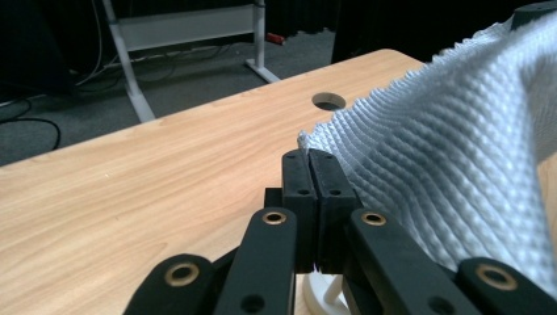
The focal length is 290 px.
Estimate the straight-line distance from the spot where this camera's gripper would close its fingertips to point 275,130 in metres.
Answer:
0.248

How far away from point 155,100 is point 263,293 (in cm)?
159.8

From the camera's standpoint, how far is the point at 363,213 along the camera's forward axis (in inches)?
2.87

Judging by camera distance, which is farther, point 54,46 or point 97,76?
point 97,76

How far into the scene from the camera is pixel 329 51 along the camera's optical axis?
211.9 cm

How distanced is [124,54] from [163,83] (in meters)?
0.310

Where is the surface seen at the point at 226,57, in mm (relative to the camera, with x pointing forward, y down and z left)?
(1892, -671, 347)

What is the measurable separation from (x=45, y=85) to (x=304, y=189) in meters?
1.556

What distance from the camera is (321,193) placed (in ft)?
0.260

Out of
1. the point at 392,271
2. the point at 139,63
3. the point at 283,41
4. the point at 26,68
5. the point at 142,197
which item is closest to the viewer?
the point at 392,271

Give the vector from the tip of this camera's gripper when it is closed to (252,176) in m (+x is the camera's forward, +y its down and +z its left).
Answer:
(0.186, 0.012, 0.037)

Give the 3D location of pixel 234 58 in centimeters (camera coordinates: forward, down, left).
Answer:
(188.1, -65.8, 29.3)

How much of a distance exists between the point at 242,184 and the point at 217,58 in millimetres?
1750

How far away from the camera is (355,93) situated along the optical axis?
1.426 ft

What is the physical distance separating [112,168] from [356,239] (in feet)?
0.980

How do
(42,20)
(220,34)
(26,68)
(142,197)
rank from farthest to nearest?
(220,34)
(26,68)
(42,20)
(142,197)

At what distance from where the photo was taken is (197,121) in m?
0.361

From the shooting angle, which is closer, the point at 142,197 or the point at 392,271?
the point at 392,271

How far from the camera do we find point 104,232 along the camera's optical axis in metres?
0.242

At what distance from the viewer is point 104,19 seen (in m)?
1.441

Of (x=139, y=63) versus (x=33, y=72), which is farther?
(x=139, y=63)

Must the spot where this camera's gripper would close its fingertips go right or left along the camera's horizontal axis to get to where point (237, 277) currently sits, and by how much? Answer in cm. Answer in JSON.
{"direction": "left", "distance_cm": 1.7}

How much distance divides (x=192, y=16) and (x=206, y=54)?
0.487 m

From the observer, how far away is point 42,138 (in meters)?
1.217

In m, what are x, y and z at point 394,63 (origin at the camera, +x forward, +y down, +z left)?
(0.519, -0.173, -0.212)

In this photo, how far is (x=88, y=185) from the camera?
0.909 feet

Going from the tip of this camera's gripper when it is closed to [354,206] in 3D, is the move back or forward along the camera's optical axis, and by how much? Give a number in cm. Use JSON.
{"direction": "back", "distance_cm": 3.6}
